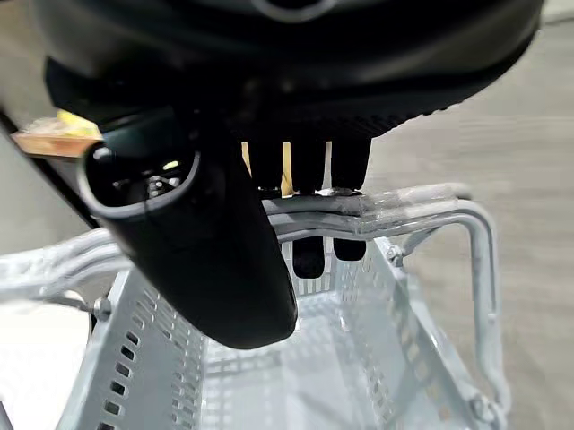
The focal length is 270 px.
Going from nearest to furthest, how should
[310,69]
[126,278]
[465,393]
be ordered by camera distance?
1. [310,69]
2. [465,393]
3. [126,278]

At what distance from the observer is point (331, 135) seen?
76 mm

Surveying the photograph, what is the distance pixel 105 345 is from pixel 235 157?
0.224m

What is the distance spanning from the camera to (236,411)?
32.3 cm

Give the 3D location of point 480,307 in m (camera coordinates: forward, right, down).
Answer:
(0.124, 0.089, 0.039)

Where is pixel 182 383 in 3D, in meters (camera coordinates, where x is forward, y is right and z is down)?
(0.295, -0.114, 0.175)

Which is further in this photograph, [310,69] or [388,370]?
[388,370]

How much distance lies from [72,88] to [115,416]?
0.249m

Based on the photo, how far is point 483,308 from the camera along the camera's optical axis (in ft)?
0.404

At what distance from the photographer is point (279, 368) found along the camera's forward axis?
0.361 m

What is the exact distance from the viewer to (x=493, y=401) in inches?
5.74

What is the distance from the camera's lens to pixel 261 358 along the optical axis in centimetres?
36.0

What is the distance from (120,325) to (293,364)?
232 mm

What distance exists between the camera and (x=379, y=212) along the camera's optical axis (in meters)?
0.096

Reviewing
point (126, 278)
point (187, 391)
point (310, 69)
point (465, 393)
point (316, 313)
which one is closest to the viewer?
point (310, 69)

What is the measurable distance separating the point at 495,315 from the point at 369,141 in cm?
10.1

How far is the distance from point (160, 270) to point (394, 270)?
8.39 inches

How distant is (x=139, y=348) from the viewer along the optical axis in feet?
0.811

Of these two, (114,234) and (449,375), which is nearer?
(114,234)

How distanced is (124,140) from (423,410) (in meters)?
0.266

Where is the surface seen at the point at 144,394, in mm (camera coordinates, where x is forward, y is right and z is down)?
(238, -125, 151)

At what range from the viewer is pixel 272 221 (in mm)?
96

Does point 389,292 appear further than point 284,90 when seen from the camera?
Yes
